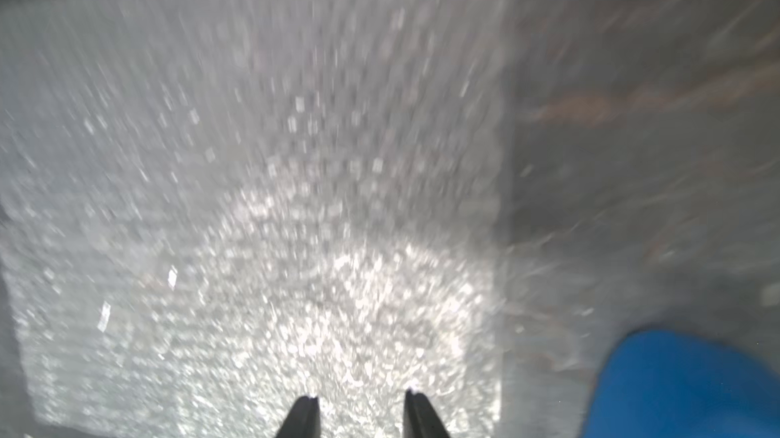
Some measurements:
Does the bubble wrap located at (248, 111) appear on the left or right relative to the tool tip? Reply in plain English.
Compared with the jaws, the bubble wrap located at (248, 111) is off to the left.
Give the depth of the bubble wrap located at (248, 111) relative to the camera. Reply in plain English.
The distance between the lens and the bubble wrap located at (248, 111) is 6.8 in.
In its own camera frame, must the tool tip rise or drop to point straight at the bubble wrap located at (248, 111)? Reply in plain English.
For the jaws to point directly at the bubble wrap located at (248, 111), the camera frame direction is up.
